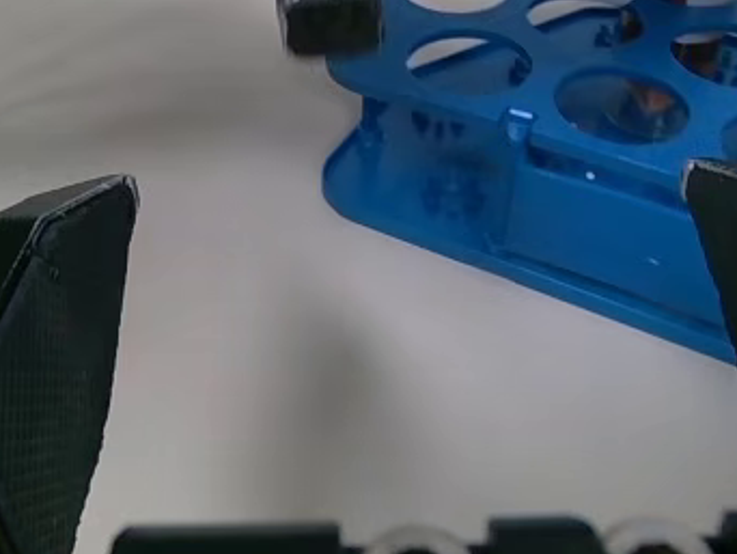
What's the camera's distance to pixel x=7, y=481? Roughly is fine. 67 mm
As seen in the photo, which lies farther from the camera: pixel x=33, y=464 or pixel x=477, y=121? Pixel x=477, y=121
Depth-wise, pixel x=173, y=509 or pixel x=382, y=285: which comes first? Pixel x=173, y=509
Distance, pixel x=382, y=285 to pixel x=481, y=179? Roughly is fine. 34 mm
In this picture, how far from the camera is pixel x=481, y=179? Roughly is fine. 192 mm
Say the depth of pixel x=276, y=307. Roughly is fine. 196 mm
